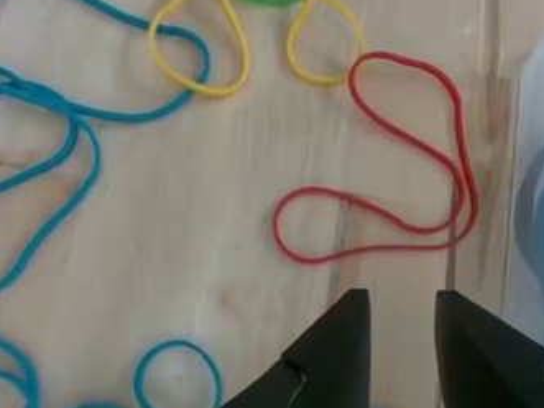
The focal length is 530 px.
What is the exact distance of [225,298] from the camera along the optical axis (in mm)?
187

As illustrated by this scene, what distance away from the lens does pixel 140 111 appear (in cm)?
20.5

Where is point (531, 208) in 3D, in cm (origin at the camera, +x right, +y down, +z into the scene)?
(9.9, 0.1, 19.1)

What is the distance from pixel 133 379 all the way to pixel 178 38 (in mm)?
124

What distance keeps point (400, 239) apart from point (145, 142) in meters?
0.098

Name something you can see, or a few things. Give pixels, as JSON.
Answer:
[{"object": "red band", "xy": [408, 135]}]

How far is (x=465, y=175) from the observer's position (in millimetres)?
204

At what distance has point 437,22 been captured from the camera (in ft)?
0.737

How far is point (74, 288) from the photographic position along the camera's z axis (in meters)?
0.186

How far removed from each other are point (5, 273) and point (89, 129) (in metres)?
0.055

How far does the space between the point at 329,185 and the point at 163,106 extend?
0.219 feet

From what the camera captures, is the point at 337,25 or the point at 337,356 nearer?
the point at 337,356

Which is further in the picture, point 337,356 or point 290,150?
point 290,150

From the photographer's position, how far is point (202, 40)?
0.700 ft

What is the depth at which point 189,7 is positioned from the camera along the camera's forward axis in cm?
21.9

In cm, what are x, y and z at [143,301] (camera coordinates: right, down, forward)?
(-4.1, 3.3, 18.6)

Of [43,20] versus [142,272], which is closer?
[142,272]

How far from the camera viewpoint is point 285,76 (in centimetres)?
21.3
